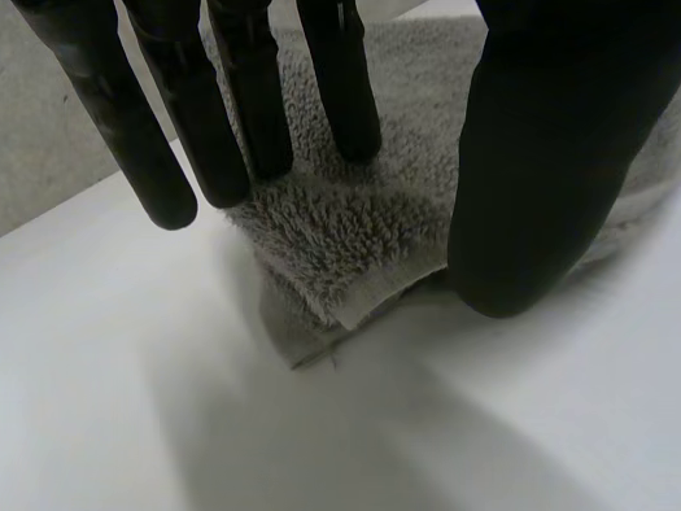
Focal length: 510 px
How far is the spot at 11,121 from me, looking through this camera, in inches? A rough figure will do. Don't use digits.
Twenty-two inches.
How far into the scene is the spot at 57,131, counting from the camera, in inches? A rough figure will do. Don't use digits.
Twenty-three inches.
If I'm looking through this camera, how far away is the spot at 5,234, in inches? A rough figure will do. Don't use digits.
Twenty-two inches.
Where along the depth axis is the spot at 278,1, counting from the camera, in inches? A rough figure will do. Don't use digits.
Twenty-six inches.
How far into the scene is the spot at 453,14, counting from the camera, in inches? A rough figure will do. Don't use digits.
Twenty-seven inches.
